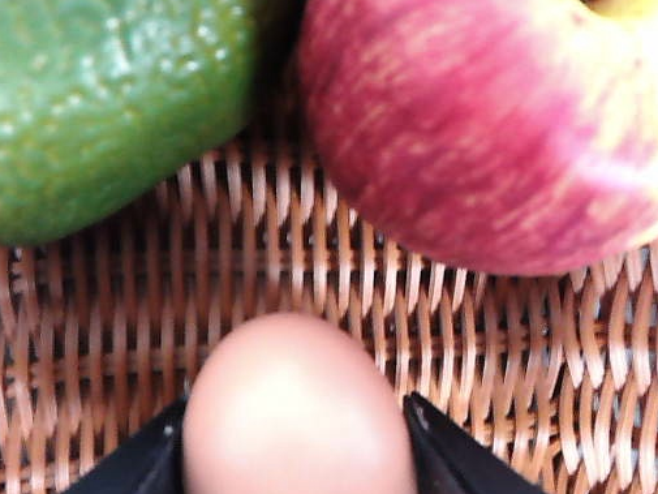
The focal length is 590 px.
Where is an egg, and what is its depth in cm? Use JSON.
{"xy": [301, 472], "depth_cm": 9.8}
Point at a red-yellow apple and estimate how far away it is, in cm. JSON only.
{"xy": [506, 107], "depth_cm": 6.5}
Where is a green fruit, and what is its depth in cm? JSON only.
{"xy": [46, 87], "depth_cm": 7.6}
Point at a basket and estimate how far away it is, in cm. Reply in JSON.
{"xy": [20, 361], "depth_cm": 13.0}
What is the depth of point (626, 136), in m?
0.065
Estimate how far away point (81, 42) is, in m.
0.075
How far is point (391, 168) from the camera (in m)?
0.076
